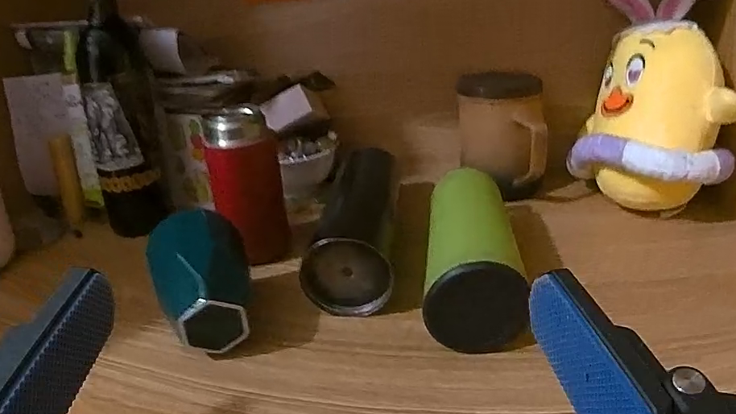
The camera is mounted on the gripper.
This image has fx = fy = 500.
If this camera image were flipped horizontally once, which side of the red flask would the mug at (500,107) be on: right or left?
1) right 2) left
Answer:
2
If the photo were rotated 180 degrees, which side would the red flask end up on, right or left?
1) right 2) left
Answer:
1
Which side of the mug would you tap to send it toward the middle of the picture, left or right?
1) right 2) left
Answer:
1
